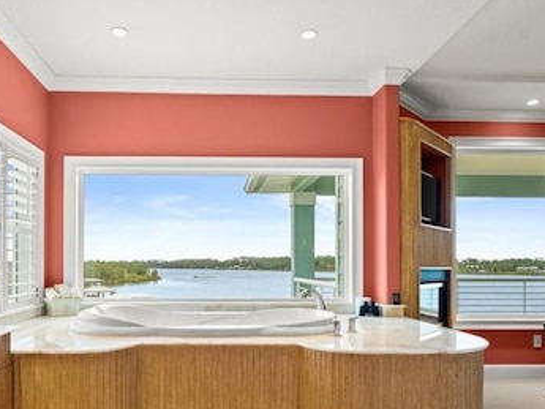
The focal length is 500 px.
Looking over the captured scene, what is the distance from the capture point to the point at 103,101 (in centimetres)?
398

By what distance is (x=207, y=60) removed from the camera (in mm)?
3704

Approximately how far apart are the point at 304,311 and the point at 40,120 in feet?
7.96

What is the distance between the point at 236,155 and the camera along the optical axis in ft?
13.5

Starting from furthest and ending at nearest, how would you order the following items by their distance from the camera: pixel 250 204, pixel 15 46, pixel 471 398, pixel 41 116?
pixel 250 204
pixel 41 116
pixel 15 46
pixel 471 398

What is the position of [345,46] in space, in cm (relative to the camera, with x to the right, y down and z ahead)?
(47, -104, 358)

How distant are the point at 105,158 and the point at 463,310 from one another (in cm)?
368

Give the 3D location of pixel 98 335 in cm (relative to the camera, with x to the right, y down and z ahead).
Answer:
(-96, 72, 265)

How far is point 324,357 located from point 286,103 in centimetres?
233

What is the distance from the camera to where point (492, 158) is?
213 inches

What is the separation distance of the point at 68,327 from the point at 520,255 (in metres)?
4.37

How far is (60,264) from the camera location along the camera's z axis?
3843 millimetres

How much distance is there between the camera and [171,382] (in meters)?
2.49

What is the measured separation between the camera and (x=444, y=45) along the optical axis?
368 cm

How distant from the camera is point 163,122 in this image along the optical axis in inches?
159

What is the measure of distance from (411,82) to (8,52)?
9.94 ft

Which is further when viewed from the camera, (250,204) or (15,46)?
(250,204)

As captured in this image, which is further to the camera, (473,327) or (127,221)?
(473,327)

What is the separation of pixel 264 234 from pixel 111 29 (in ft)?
6.86

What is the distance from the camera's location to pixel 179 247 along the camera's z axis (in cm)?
429

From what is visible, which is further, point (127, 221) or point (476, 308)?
point (476, 308)

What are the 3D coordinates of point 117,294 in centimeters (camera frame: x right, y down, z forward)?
(-129, 75, 404)

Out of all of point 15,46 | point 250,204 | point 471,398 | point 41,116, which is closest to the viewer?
point 471,398
